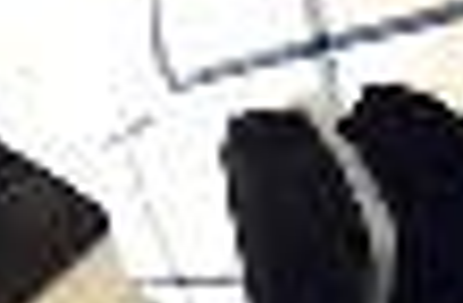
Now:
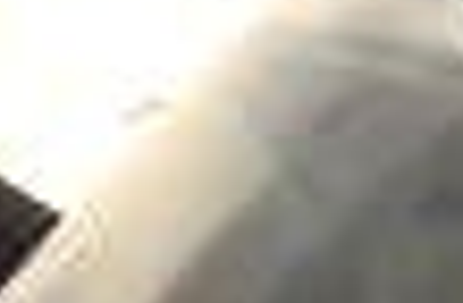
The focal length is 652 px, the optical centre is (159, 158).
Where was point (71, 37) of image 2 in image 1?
out of view
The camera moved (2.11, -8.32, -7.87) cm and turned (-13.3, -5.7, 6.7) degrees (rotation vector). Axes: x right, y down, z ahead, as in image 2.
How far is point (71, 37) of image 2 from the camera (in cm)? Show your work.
In image 1: out of view, so can't triangulate
Depth ≈ 26.1 cm
